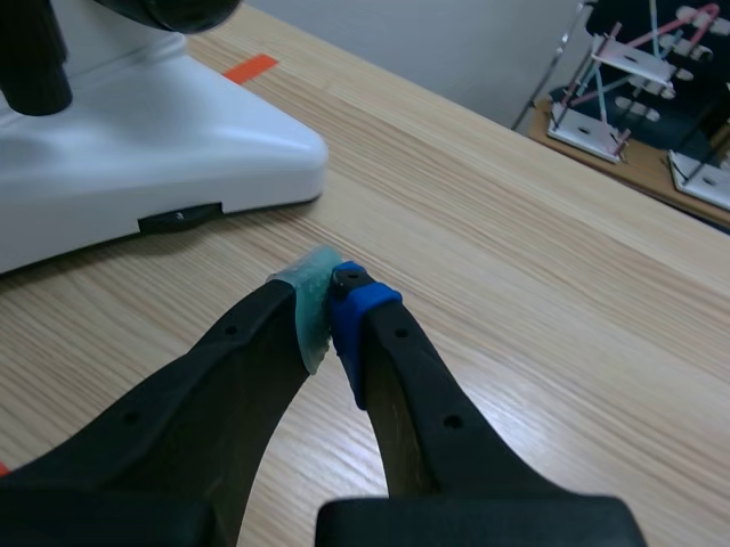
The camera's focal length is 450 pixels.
the point at x=143, y=184 distance from lens (inches) = 8.4
the point at x=80, y=319 camera depth (inches) = 8.2
measured depth of the point at x=127, y=399 (inches) = 2.8
the point at x=180, y=380 distance from the point at x=30, y=409 (inches) = 6.2
depth reading for the point at x=522, y=123 (inches) = 45.5
true distance the point at x=127, y=399 to the point at x=143, y=184 (inches) = 6.7
